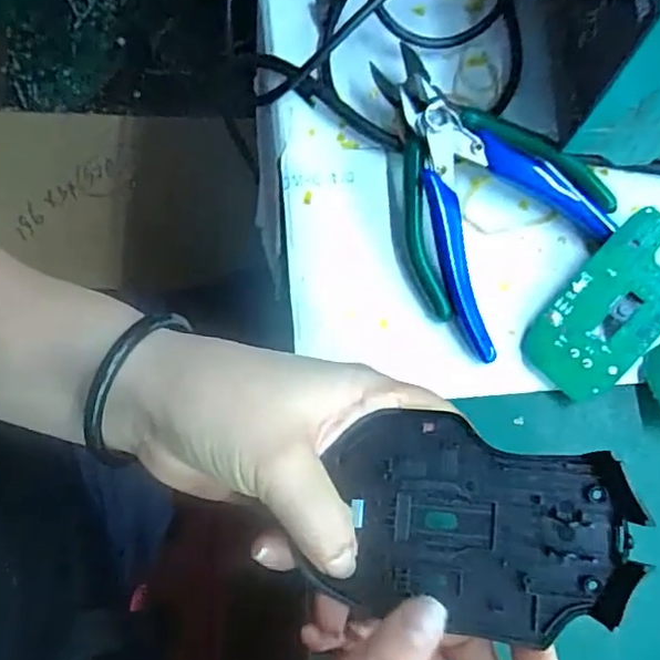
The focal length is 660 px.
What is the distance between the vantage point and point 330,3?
1.148 ft

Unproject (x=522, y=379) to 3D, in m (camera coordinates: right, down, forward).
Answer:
(0.089, 0.023, 0.307)

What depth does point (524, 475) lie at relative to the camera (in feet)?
0.75

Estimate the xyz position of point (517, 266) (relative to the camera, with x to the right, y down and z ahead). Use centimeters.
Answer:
(8.9, -3.0, 32.0)

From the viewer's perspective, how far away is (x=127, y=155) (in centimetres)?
68.1

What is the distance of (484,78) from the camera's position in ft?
1.13

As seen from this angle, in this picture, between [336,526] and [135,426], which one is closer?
[336,526]

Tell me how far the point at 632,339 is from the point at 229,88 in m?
0.68

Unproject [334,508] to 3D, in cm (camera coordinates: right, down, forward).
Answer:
(0.2, 5.8, 20.9)

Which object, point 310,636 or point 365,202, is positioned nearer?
point 310,636

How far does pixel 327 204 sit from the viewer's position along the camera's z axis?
0.33 m

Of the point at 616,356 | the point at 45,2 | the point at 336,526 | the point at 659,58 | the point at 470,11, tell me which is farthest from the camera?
the point at 45,2

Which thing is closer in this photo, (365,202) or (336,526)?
(336,526)

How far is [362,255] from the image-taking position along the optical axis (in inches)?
12.70

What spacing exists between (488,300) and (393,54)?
135 mm

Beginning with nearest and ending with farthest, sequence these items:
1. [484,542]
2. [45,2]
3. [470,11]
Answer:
[484,542]
[470,11]
[45,2]

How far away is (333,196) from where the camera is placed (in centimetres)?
33.0

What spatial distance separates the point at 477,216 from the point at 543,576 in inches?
6.81

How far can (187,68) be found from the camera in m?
0.84

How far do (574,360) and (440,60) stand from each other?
16.3cm

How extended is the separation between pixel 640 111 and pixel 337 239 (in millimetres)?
139

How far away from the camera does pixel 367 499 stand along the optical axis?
23.4 cm

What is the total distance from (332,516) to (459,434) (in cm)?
5.7
